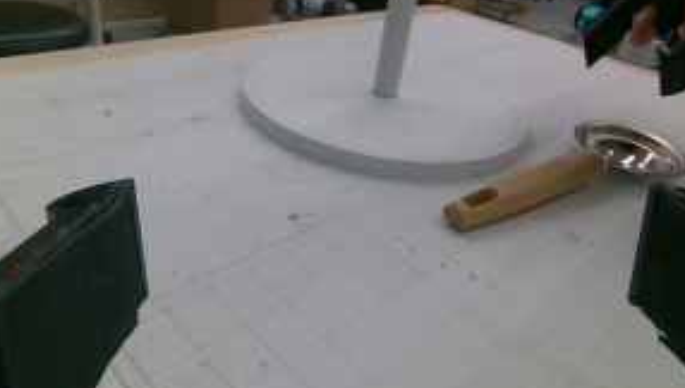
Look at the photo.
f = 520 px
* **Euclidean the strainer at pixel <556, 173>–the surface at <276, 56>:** 25.0 centimeters.
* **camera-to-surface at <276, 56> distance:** 43.8 centimeters.
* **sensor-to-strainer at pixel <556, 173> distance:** 29.9 centimeters.
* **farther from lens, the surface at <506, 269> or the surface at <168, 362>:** The surface at <506, 269>.
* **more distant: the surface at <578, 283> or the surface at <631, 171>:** The surface at <631, 171>.
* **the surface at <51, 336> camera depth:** 6.5 centimeters.
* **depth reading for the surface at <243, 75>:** 42.5 centimeters.
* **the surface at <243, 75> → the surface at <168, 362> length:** 29.2 centimeters.
